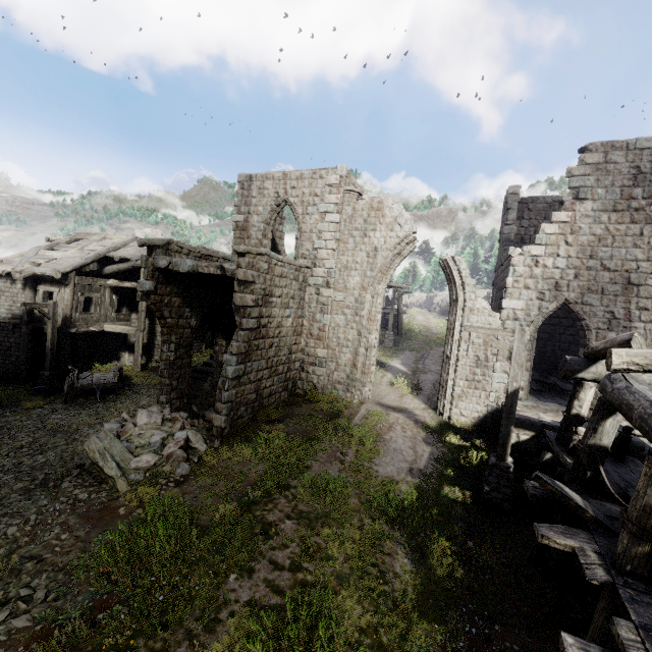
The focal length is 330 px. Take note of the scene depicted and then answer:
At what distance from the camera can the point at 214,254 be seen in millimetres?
14109

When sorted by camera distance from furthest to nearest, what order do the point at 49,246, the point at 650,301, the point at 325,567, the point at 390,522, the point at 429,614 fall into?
1. the point at 49,246
2. the point at 650,301
3. the point at 390,522
4. the point at 325,567
5. the point at 429,614

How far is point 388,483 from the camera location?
29.5 feet

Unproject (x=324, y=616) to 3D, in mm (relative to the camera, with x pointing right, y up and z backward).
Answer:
(-26, -4890, -5480)

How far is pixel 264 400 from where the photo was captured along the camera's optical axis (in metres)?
13.3

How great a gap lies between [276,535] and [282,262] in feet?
31.1

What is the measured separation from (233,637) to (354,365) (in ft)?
35.7

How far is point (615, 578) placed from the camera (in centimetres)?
415

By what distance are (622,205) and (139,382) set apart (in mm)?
22587

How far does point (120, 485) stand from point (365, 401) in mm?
9648

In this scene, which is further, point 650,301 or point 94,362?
point 94,362

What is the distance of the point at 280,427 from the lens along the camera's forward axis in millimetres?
12000

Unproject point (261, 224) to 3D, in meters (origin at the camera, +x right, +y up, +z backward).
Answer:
(-3.28, 5.14, -16.52)

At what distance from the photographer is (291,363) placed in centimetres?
1509

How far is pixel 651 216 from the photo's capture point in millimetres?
11070

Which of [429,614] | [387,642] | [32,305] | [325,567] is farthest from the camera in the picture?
[32,305]

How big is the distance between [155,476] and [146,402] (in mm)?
6277

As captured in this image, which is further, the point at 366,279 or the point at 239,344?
the point at 366,279

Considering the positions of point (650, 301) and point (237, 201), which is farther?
point (237, 201)

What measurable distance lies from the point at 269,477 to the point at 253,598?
134 inches

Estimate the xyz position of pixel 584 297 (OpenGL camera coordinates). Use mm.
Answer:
(9364, 1016, -11820)

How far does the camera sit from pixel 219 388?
11117 mm

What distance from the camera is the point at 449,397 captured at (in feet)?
44.4
